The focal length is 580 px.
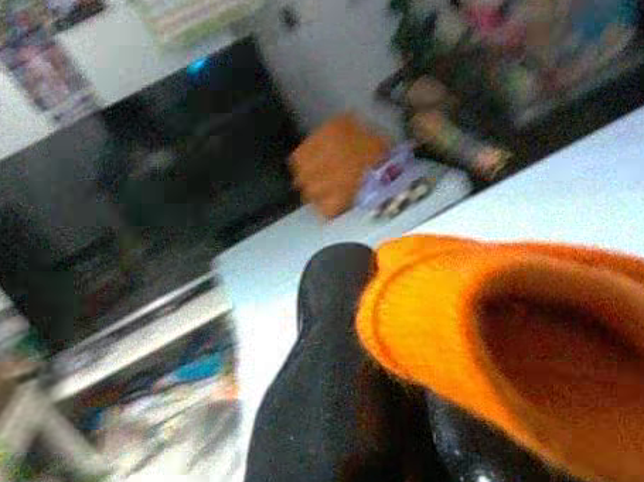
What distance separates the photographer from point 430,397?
0.205ft

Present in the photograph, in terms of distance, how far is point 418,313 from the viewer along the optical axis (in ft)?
0.20

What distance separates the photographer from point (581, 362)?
62 mm

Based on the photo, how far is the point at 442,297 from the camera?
60mm

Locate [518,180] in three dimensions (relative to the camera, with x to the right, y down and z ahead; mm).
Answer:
(281, -86, 805)

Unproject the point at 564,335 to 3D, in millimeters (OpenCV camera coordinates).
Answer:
(27, 11, 62)

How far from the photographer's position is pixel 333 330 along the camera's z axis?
2.67 inches

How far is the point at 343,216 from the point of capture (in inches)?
59.14

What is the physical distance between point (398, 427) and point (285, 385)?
0.01m

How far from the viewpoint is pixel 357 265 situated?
88 millimetres

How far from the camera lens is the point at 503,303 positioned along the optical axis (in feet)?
0.20

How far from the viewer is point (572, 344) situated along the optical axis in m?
0.06

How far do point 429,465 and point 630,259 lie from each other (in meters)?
0.04

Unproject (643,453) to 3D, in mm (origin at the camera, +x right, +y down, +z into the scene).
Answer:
(35, 23, 59)
